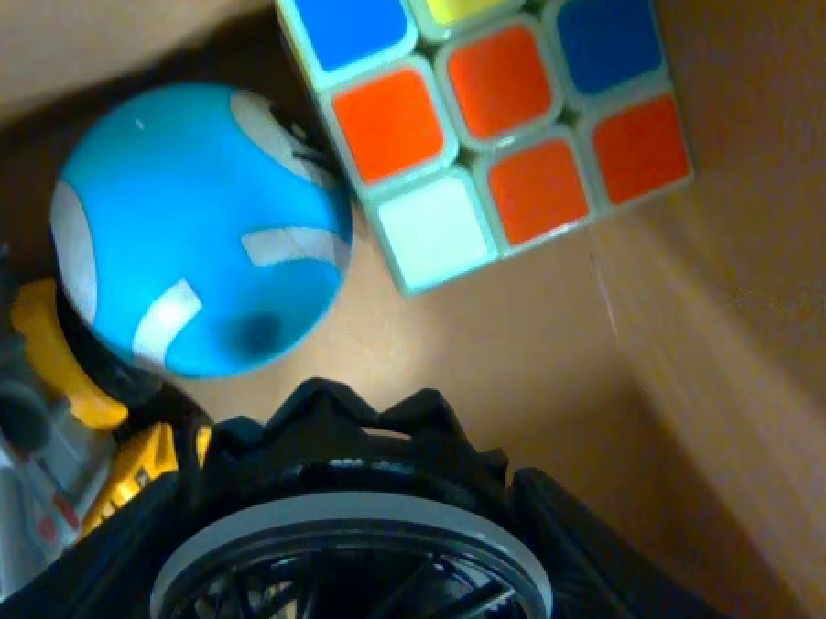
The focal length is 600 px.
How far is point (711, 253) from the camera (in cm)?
11.2
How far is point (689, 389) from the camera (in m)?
0.144
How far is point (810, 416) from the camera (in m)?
0.102
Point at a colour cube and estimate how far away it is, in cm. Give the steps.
Pixel: (484, 63)
Edge pixels: (332, 139), (653, 9)
Apparent span = √((653 − 332)² + (139 − 9)²) = 346 px
Physical span ≈ 5.7 cm
Distance from the camera = focal length × physical span ÷ apparent span = 600 × 5.7 ÷ 346 = 9.9 cm
